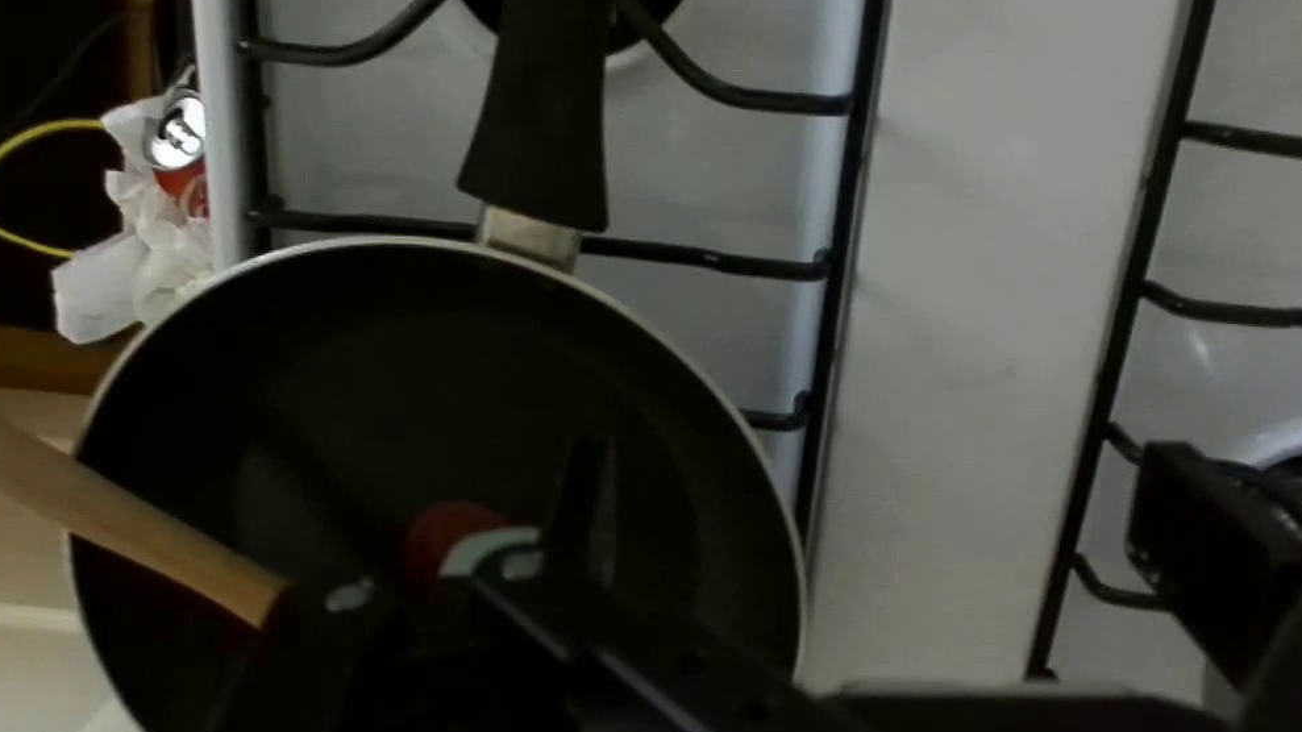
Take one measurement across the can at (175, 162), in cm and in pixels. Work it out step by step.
Physical span: about 6.9 cm
Opposite edges: (172, 91), (177, 204)
Span in the image = sqrt((177 - 172)^2 + (204 - 91)^2) = 113 px
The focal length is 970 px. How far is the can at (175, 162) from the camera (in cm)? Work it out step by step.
Depth = focal length * physical span / span in the image = 970 * 6.9 / 113 = 59.2 cm
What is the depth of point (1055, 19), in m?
0.34
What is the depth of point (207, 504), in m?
0.37
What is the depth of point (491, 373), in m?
0.35
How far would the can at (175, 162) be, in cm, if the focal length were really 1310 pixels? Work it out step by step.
Depth = focal length * physical span / span in the image = 1310 * 6.9 / 113 = 80.0 cm
